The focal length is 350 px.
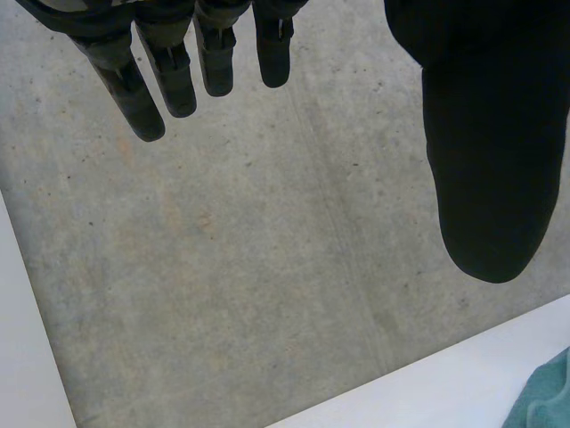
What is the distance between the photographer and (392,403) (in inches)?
23.88

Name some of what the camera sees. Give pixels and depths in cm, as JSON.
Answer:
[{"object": "table", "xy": [445, 392], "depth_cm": 58.8}, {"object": "towel", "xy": [543, 402], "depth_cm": 44.5}]

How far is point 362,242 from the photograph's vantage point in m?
0.72

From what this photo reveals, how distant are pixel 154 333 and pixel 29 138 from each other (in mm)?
420

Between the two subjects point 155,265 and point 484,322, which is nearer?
point 155,265

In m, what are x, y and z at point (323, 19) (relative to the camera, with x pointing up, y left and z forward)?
(0.414, -0.079, 0.727)

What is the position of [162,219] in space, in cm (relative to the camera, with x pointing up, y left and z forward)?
(-0.5, 23.2, 65.7)

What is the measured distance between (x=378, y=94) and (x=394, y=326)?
0.49m

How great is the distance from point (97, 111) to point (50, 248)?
10.37 inches

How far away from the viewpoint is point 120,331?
63.5cm

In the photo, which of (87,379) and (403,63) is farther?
(403,63)

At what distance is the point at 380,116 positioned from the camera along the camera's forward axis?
73.8 cm

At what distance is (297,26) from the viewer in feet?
2.36

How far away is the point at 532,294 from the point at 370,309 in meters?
0.38

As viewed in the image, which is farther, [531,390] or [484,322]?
[484,322]

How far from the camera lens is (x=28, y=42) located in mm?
631

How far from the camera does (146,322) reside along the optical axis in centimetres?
64.3

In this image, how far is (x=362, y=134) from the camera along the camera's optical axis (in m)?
0.73
